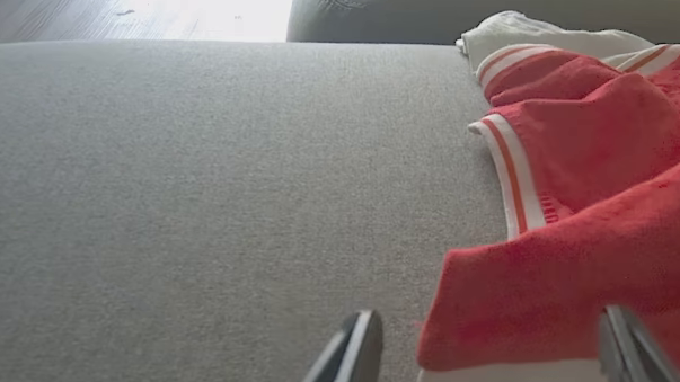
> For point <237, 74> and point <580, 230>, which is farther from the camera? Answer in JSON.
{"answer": "point <237, 74>"}
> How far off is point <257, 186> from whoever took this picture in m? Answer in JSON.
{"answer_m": 0.233}
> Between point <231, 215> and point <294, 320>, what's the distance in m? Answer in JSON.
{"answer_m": 0.057}
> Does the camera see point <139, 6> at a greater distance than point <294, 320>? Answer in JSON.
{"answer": true}
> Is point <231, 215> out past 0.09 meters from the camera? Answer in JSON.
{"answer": true}
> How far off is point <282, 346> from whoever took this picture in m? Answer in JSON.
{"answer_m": 0.173}
